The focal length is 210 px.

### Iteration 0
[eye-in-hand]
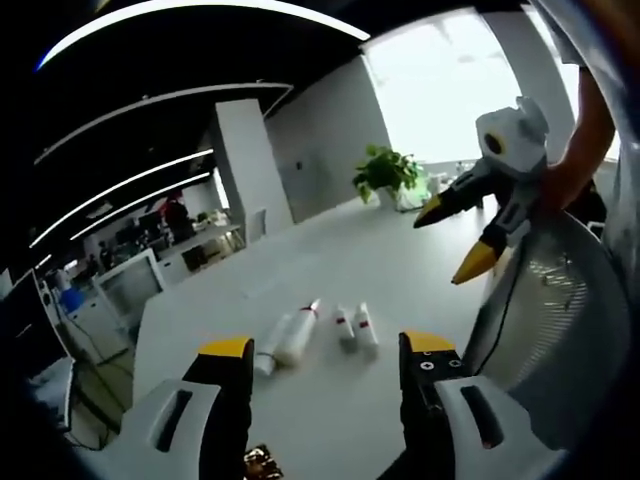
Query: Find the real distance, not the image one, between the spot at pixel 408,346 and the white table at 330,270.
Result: ~54.5 centimetres
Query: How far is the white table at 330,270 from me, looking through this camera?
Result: I'd estimate 63.2 centimetres.
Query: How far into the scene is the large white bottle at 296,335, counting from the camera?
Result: The large white bottle at 296,335 sits about 34.5 centimetres away.
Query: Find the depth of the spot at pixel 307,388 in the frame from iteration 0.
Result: It's about 26.5 centimetres away.

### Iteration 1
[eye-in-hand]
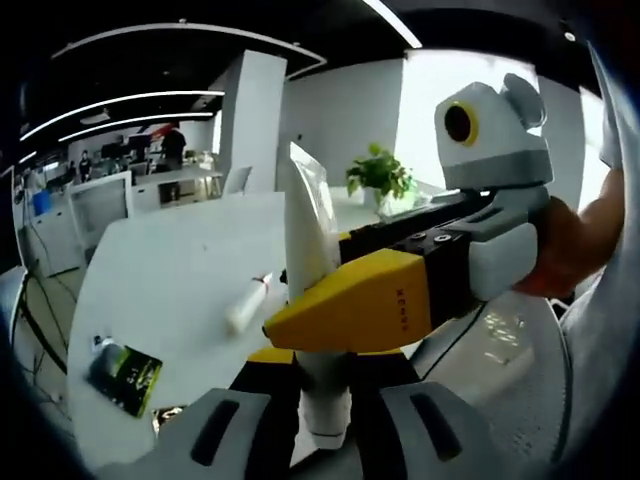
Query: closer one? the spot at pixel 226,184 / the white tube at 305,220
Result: That's the white tube at 305,220.
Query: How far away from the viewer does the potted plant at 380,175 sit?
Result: Its depth is about 104.6 centimetres.
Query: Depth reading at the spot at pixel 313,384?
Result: 8.0 centimetres or so.

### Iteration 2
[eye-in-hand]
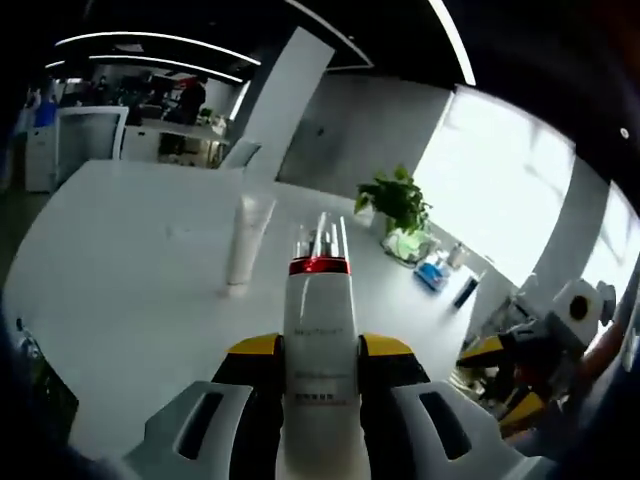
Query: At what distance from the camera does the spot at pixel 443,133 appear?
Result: I'd say 201.2 centimetres.
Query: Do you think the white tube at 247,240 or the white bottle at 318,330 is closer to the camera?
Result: Looks like the white bottle.
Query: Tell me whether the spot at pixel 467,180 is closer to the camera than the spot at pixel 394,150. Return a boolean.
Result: true
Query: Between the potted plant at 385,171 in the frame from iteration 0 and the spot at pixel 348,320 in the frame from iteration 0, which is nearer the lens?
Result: The spot at pixel 348,320 in the frame from iteration 0 is nearer the lens.

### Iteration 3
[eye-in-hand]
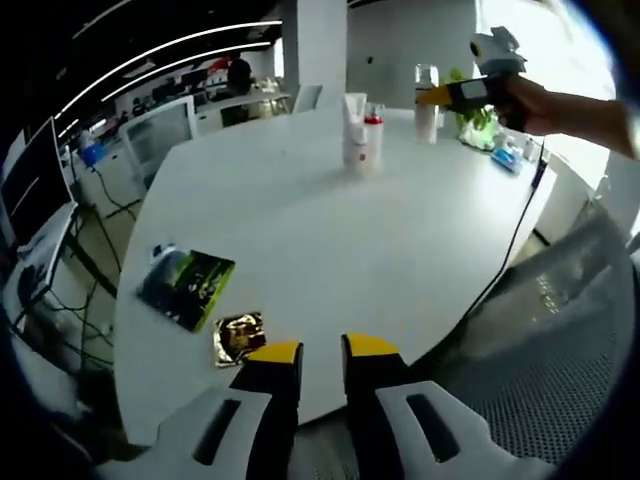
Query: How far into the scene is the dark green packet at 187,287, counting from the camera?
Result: The depth is 24.8 centimetres.
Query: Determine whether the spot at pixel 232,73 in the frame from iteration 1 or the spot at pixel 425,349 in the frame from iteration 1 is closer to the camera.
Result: The spot at pixel 425,349 in the frame from iteration 1 is closest.
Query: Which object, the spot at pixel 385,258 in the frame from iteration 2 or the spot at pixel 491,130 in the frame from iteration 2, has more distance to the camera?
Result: The spot at pixel 491,130 in the frame from iteration 2, by depth.
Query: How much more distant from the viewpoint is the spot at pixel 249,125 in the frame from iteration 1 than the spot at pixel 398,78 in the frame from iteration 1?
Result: Approximately 45.7 centimetres.
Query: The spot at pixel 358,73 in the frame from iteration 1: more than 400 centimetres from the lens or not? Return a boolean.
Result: false
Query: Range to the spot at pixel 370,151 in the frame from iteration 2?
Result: Somewhere near 261.0 centimetres.
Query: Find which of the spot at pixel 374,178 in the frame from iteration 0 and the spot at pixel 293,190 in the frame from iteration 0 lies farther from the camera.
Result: The spot at pixel 293,190 in the frame from iteration 0 is further.
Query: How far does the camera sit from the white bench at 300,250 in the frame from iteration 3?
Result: 30.2 centimetres from the camera.
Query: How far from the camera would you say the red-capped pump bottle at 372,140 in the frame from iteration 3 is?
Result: Depth: 42.0 centimetres.
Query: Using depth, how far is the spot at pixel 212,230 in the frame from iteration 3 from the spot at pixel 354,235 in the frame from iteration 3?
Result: Somewhere around 24.2 centimetres.
